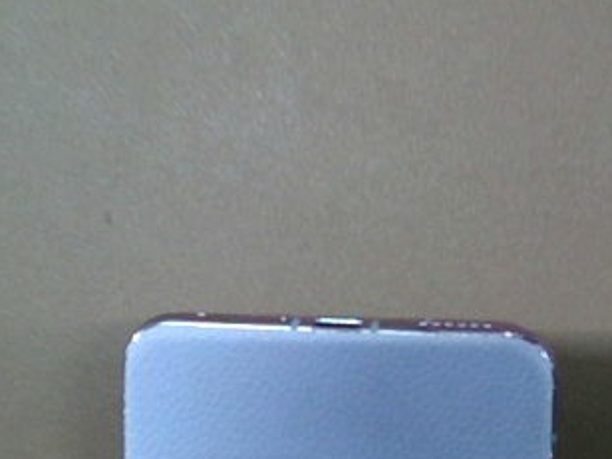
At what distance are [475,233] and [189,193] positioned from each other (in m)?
0.06

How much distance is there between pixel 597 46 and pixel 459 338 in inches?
2.81

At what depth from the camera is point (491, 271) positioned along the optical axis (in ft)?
0.50

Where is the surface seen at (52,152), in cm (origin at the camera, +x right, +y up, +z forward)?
(-5.1, 1.6, 16.3)

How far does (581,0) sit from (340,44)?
0.163ft

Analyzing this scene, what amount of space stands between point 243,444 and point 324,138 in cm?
6.3

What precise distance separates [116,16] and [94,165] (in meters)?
0.03

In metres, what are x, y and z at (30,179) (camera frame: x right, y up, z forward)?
(-0.056, 0.010, 0.164)

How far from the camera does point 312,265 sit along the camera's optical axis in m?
0.16

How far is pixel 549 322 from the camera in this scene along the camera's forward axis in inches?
5.94

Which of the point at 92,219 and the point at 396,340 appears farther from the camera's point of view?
the point at 92,219

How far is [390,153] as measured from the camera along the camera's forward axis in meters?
0.15

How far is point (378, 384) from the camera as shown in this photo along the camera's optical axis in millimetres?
123

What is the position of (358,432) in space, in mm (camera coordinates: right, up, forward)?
(9, -33, 123)

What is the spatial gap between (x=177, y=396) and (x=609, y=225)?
0.293 feet

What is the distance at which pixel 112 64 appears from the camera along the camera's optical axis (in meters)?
0.16

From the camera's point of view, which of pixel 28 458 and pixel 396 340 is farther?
pixel 28 458

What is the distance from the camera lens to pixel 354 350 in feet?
0.40

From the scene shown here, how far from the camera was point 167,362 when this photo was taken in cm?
12.8

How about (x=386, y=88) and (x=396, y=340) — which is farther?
(x=386, y=88)

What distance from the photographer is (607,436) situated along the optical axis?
0.489 ft
